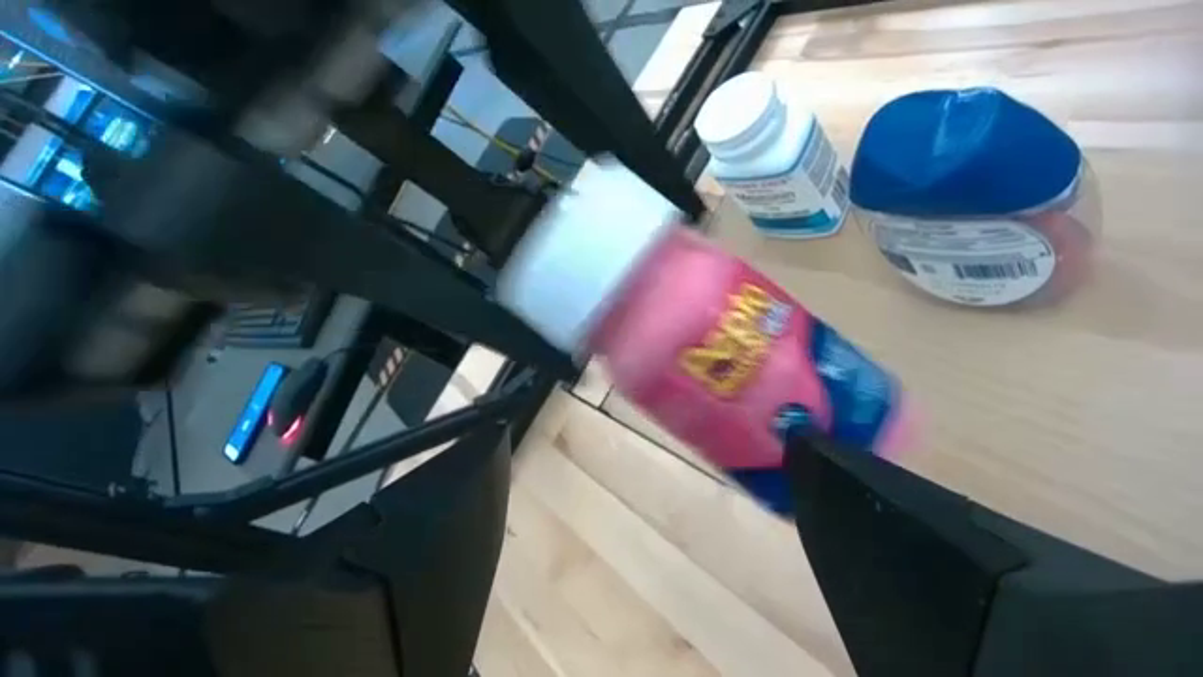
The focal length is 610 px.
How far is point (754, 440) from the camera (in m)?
0.116
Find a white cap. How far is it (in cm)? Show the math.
Pixel: (604, 222)
Edge pixels: (530, 325), (637, 177)
Apparent size = sqrt((637 - 530)^2 + (325 - 177)^2) = 183 px
Physical size ≈ 3.4 cm
Distance = focal length * physical size / apparent size = 610 * 3.4 / 183 = 11.3 cm
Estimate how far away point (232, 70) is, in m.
0.113
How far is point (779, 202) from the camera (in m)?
0.302
